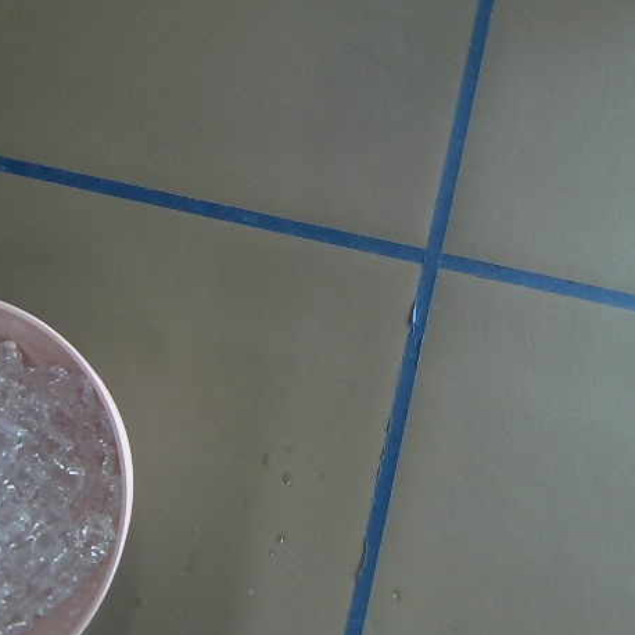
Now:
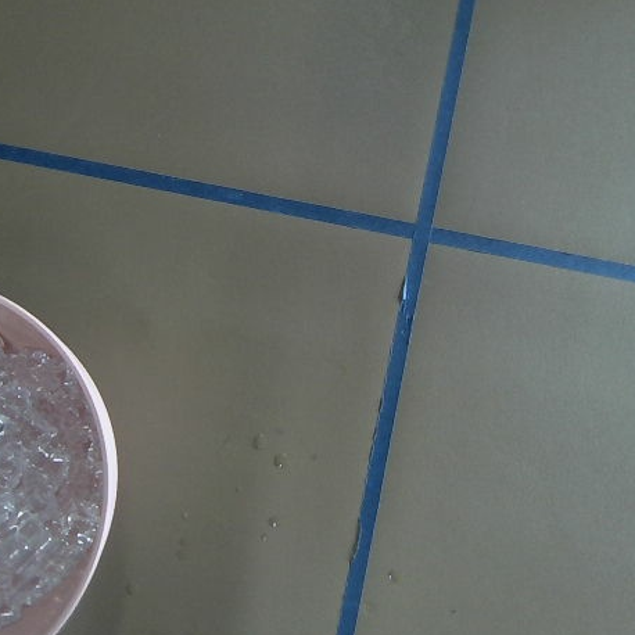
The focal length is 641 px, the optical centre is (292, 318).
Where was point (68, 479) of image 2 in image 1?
[83, 492]
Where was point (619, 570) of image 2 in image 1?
[618, 593]
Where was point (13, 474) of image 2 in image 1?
[29, 486]
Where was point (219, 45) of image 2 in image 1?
[239, 71]
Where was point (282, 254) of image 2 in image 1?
[295, 275]
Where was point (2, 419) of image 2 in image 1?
[20, 431]
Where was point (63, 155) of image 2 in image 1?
[84, 175]
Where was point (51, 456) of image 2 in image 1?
[67, 469]
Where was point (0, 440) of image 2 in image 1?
[18, 452]
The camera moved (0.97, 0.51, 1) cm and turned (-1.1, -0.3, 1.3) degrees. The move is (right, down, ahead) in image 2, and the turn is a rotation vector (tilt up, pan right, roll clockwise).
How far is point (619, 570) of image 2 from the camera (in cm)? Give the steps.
In image 1: (618, 593)
Lens distortion: small
Without the rotation = (618, 593) rotated by (1.1, 0.3, -1.3) degrees = (626, 572)
Shift in x = 626 - 619 = 7 px, too small to triangulate
Estimated depth: about 38.1 cm
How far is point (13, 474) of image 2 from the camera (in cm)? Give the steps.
In image 1: (29, 486)
Lens distortion: small
Without the rotation = (29, 486) rotated by (1.1, 0.3, -1.3) degrees = (38, 478)
Shift in x = 38 - 13 = 25 px
Pixels from centre = 38 - 292 = -254 px
Depth = (focal length * move right - pixels from centre * move ahead) / shift = (641 * 0.97 - (-254) * 1) / 25 = (621.77 - (-254)) / 25 = 875.77 / 25 = 35.0 cm
